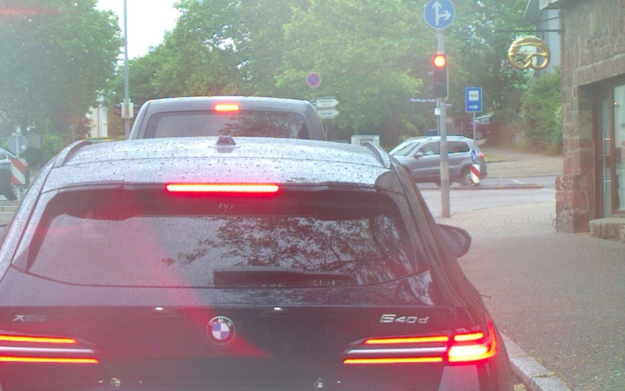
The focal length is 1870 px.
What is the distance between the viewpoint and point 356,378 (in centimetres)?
529

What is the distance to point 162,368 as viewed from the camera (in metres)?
5.31

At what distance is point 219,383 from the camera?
17.4 feet

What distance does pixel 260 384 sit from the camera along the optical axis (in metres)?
5.30

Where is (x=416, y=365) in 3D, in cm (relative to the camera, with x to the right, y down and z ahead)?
(30, 48, 534)

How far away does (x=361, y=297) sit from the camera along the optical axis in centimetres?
537

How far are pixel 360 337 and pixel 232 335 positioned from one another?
0.38 m

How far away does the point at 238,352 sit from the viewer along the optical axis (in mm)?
5278

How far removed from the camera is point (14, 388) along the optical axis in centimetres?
533

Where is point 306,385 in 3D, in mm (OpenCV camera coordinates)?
(-17, 534, 5280)

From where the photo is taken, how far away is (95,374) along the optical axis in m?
5.32

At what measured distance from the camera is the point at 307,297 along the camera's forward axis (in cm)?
534

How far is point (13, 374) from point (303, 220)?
3.09ft

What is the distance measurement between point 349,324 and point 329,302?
0.33 ft

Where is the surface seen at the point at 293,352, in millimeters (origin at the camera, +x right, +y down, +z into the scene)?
(-52, 439, 5280)

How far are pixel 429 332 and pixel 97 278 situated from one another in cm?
96

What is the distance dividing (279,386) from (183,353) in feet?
0.94

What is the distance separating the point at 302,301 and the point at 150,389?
19.5 inches
